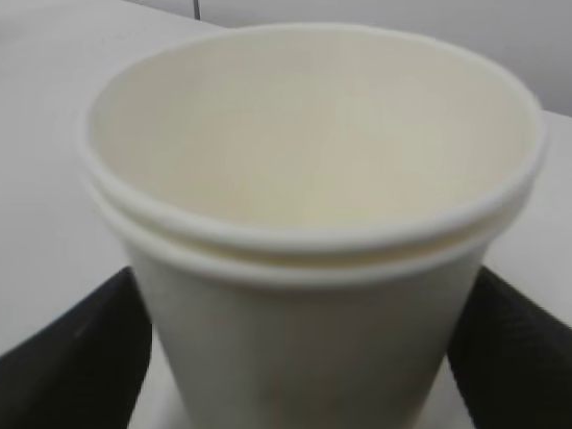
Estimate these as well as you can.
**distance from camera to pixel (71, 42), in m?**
Roughly 0.377 m.

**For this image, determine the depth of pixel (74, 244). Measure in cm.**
Roughly 19.5 cm.

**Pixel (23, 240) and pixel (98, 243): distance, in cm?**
Roughly 2.9 cm.

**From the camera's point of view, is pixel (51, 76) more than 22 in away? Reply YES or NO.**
NO.

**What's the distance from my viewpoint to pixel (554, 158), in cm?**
Roughly 22.8 cm.

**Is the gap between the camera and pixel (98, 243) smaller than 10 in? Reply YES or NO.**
YES.

